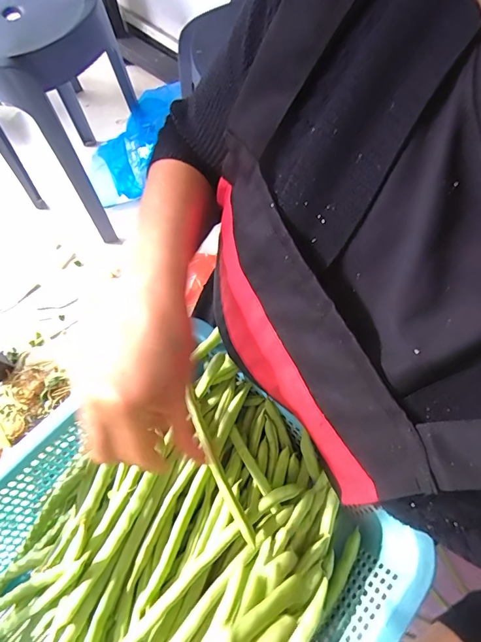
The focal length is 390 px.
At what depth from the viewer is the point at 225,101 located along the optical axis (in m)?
0.288

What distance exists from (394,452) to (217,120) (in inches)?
10.56

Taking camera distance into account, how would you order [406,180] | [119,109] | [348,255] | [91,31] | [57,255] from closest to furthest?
[406,180], [348,255], [91,31], [57,255], [119,109]

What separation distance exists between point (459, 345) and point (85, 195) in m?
0.899

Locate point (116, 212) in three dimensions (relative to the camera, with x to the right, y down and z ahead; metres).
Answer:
(-0.340, -0.295, 1.056)

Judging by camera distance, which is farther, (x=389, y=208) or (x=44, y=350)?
(x=44, y=350)

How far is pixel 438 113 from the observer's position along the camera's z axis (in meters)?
0.167

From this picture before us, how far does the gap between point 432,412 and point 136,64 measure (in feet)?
4.397

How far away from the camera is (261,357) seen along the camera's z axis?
27.2cm

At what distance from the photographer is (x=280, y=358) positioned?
261 millimetres

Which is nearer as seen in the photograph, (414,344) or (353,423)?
(414,344)

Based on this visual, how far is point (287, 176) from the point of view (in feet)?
0.752

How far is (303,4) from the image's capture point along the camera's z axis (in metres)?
0.190

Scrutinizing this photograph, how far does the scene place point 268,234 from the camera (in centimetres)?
24.5

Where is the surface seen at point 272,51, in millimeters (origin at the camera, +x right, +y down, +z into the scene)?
(17, -147, 211)

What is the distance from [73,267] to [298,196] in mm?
879

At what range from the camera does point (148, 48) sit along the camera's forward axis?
3.922ft

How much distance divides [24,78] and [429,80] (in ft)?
2.314

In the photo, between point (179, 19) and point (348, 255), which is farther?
point (179, 19)

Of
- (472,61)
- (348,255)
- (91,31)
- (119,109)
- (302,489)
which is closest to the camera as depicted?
(472,61)

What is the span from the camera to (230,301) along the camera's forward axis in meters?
0.290

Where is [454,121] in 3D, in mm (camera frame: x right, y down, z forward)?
(89, -83, 161)

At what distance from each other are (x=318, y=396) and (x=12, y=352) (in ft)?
2.848
